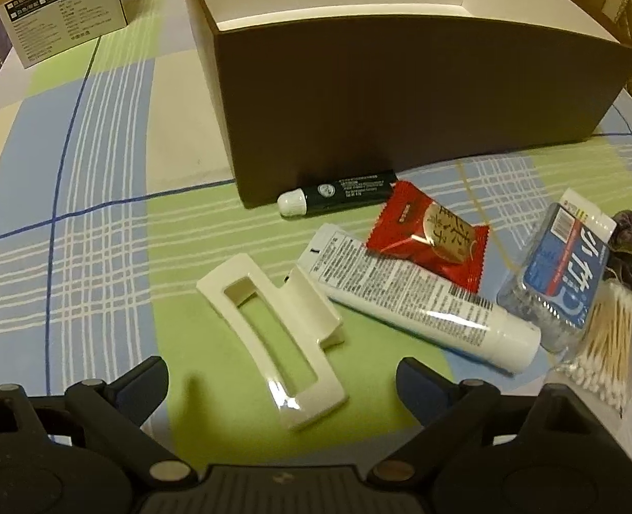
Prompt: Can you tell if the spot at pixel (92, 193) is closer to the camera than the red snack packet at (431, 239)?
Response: No

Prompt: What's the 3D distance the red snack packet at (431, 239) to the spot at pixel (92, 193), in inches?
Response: Approximately 8.7 inches

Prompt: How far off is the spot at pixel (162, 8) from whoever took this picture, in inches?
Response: Approximately 14.0 inches

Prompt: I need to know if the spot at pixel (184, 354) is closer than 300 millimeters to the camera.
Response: Yes

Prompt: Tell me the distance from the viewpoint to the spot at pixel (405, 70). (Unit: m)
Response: Approximately 0.171 meters

